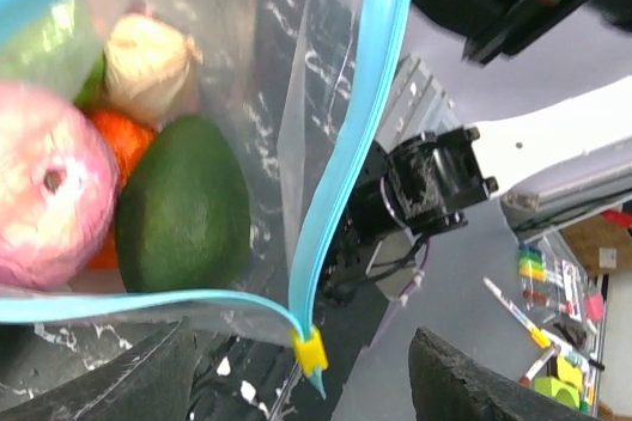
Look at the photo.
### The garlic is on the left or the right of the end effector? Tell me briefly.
From what I can see, left.

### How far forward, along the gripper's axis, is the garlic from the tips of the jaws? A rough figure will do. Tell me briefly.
13 cm.

